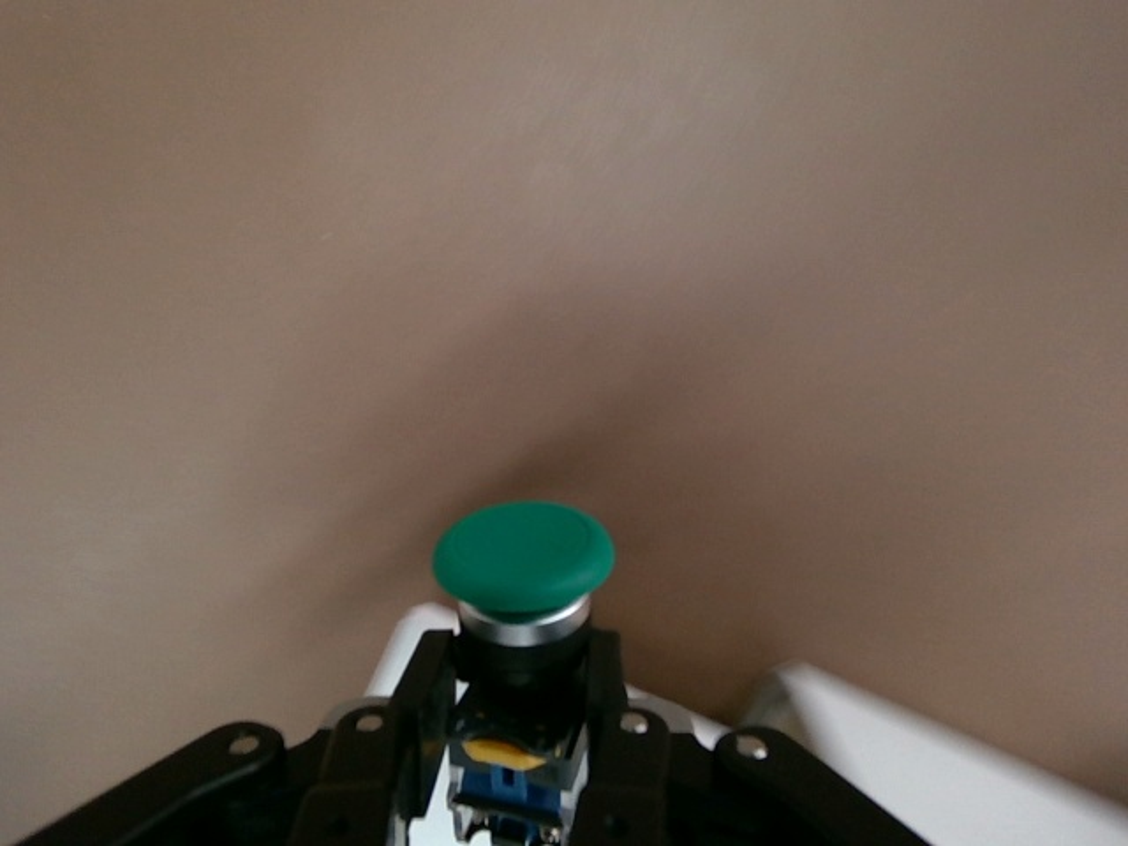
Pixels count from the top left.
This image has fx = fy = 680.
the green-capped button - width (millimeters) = 38
